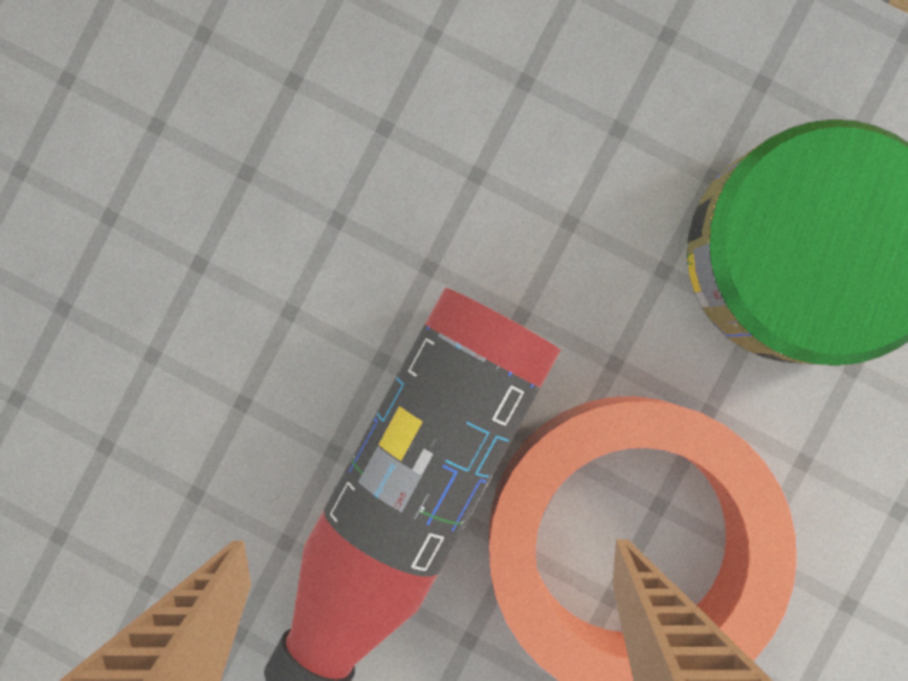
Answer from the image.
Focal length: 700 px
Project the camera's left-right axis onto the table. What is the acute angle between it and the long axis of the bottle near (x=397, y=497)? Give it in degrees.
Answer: 61
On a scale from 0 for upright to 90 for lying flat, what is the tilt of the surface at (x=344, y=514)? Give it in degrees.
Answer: 48
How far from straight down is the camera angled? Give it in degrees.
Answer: 2
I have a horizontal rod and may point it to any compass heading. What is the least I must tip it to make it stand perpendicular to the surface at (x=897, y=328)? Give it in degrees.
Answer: 89
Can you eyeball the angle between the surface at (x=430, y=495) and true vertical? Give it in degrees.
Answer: 73
